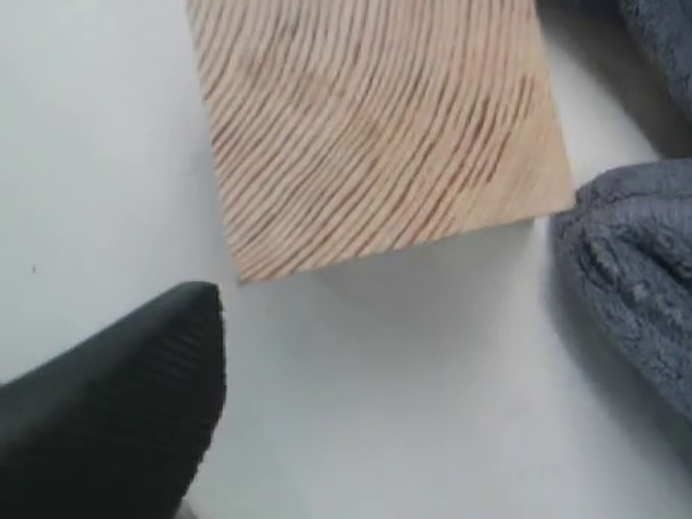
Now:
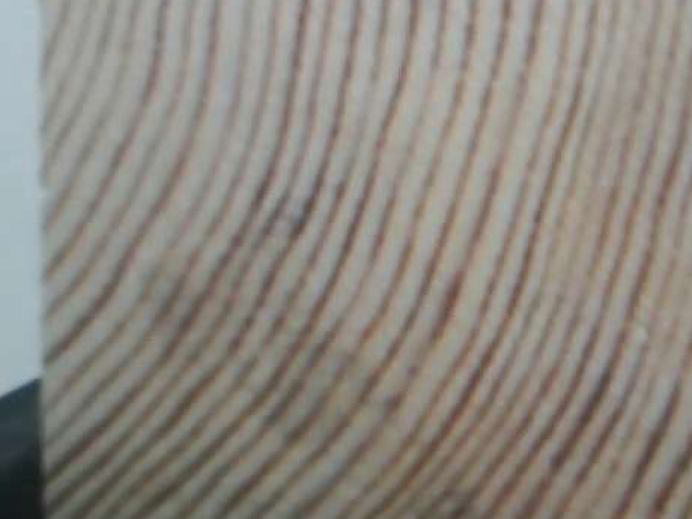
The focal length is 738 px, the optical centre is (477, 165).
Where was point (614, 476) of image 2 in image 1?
moved
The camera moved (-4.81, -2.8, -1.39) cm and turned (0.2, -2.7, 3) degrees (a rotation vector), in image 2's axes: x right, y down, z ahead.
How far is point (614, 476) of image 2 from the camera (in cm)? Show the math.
In image 1: it moved, so can't triangulate
Depth ≈ 6.2 cm
